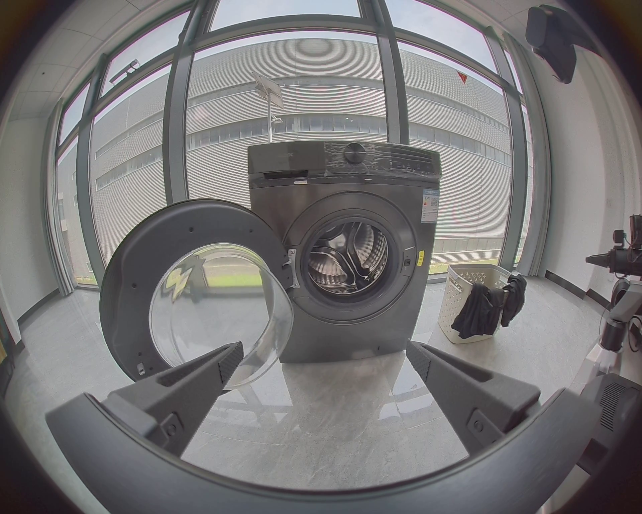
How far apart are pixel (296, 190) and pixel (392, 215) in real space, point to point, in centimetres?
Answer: 28.9 cm
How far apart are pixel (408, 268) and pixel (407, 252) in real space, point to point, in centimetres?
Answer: 5.9 cm
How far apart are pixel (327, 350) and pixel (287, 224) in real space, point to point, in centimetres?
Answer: 52.1 cm
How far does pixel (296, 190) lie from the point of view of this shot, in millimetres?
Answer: 449 mm
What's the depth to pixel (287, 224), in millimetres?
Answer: 481 mm
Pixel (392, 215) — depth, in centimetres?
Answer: 49.0 cm
